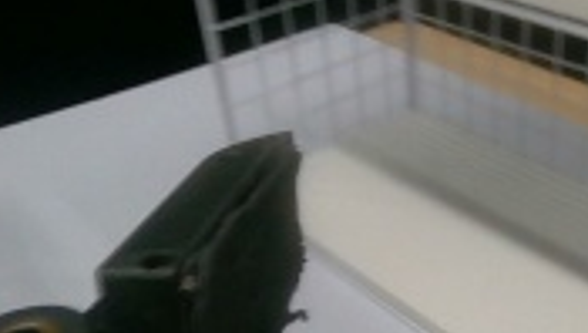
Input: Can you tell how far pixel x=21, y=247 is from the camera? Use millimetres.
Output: Approx. 498 mm.
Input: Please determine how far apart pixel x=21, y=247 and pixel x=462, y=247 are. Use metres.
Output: Approx. 0.272 m.
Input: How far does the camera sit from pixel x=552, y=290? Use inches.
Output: Approx. 14.4 in.
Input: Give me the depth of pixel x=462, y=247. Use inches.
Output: Approx. 16.1 in.
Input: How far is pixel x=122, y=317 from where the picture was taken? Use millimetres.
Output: Approx. 72 mm.
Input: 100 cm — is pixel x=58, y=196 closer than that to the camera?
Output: Yes.
